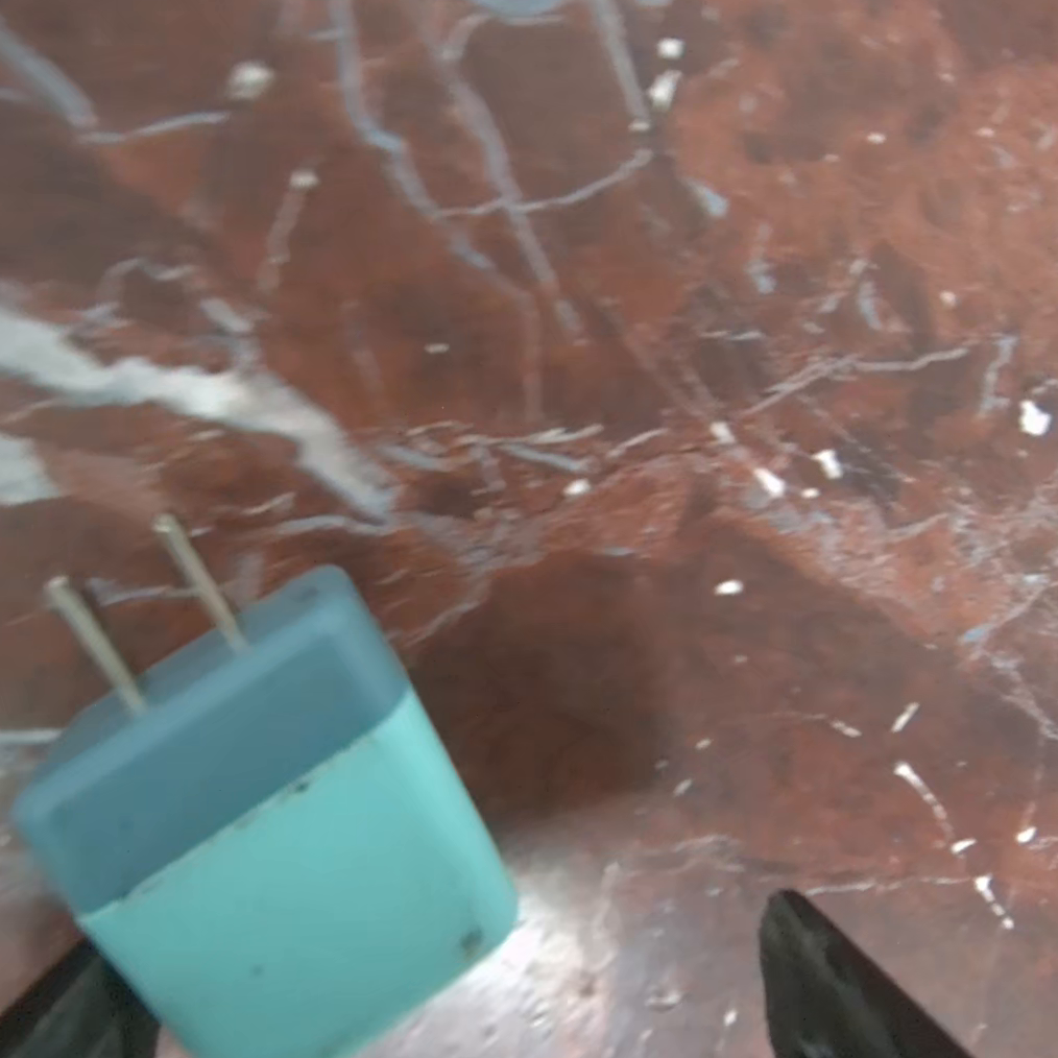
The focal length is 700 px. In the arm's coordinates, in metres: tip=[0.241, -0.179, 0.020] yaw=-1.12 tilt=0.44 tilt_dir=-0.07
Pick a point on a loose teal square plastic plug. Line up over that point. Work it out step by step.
Loose teal square plastic plug: at (267, 833)
Going straight down, the gripper lands at: (458, 940)
Gap right in the picture ≈ -0.024 m
Gap up in the picture ≈ 0.023 m
Picture right, in the arm's axes = (cos(yaw), sin(yaw)) = (cos(-1.12), sin(-1.12)) = (0.436, -0.900)
Picture up, in the arm's axes = (-sin(yaw), cos(yaw)) = (0.900, 0.436)
Move = gap right × picture right + gap up × picture up = -0.024 × (0.436, -0.900) + 0.023 × (0.900, 0.436) = (0.010, 0.032) m
Goal = tip + move = (0.241, -0.179) + (0.010, 0.032) = (0.251, -0.147) m
Distance to move = √(0.010² + 0.032²) = 0.034 m
Lined up before moving (within 0.02 m)? 0.034 ≥ 0.02, so no
